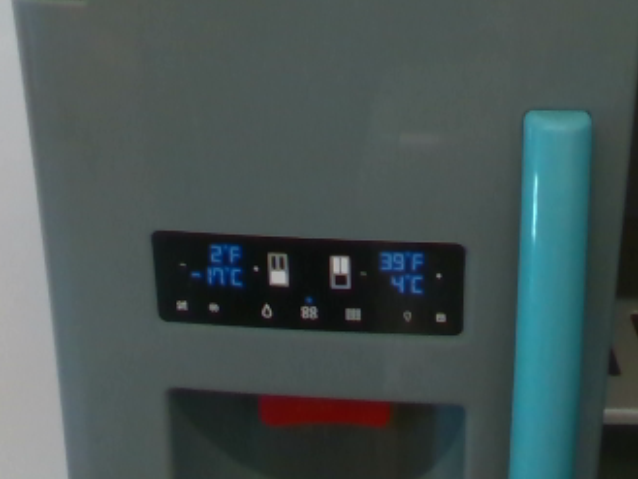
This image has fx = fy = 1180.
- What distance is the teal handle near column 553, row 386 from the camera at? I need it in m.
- About 0.319 metres from the camera.
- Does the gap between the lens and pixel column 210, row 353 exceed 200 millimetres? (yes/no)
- yes
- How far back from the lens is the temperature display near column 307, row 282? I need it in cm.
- Roughly 33.4 centimetres.
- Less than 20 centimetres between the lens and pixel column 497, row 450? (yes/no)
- no
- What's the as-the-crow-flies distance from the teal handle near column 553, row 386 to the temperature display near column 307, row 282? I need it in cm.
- About 7.4 centimetres.
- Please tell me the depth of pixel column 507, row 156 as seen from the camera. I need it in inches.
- 12.3 inches, roughly.
